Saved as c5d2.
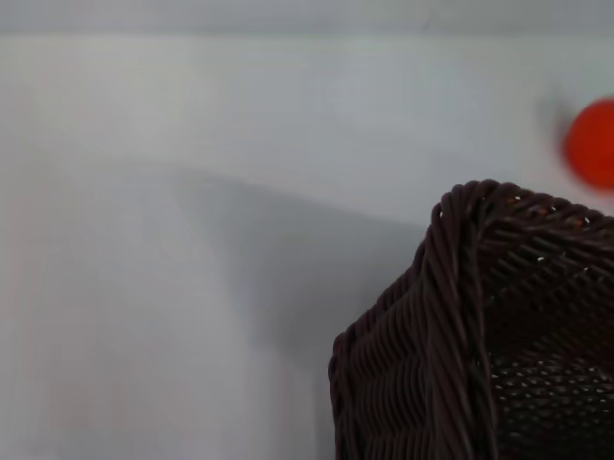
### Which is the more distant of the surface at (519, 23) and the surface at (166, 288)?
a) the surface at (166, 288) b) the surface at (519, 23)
b)

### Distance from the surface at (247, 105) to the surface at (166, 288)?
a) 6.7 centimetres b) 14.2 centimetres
b)

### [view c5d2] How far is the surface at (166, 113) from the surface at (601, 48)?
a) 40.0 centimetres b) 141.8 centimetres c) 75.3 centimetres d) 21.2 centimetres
a)

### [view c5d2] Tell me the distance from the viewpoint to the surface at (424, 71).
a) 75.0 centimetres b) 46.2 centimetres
b)

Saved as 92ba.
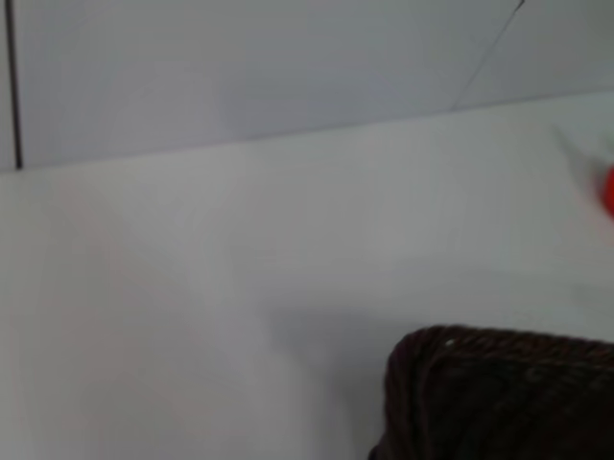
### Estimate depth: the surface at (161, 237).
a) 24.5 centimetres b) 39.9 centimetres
b)

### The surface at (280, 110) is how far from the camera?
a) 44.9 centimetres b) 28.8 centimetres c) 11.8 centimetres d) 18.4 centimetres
a)

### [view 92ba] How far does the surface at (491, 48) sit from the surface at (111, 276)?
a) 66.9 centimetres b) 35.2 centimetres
b)

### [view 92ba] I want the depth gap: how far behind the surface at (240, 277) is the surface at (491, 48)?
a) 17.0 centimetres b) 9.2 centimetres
b)

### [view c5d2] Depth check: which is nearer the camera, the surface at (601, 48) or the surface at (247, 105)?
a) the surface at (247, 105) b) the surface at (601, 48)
a)

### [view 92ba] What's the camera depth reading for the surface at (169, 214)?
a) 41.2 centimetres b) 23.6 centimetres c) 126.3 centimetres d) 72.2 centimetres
a)

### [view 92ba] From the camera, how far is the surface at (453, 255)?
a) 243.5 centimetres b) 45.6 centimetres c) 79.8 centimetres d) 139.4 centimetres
b)

